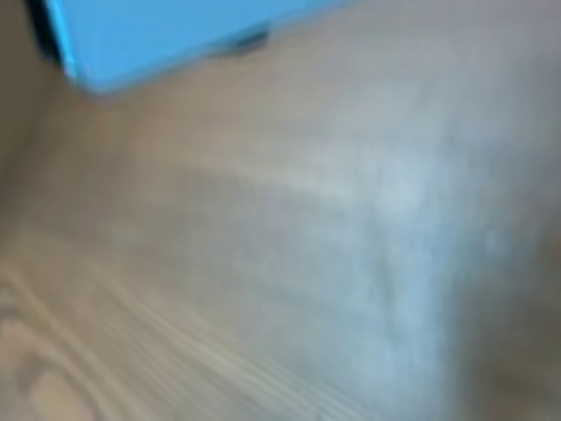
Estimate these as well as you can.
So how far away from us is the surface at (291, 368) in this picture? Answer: 468 millimetres
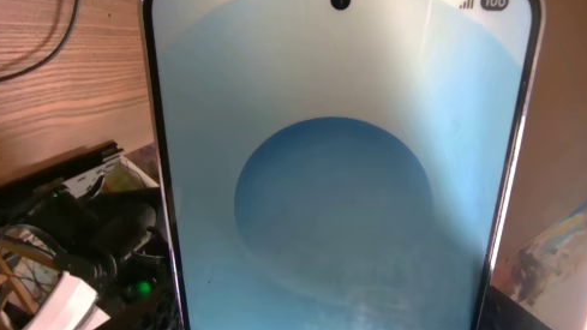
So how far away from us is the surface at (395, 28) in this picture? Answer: 68 millimetres
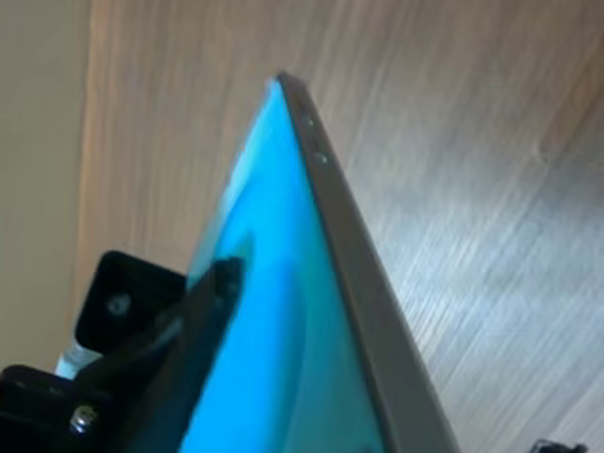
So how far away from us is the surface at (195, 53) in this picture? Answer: 464 millimetres
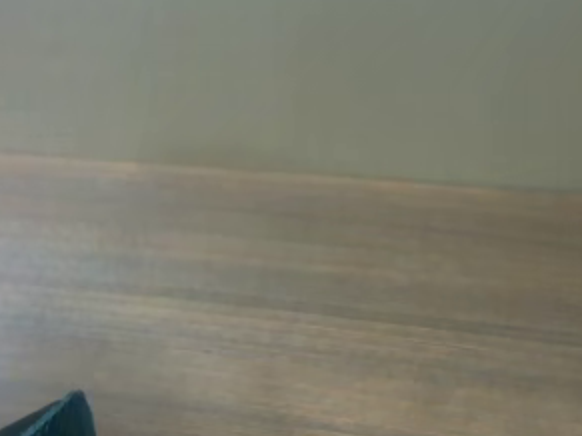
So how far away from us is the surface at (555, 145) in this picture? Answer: 581 millimetres
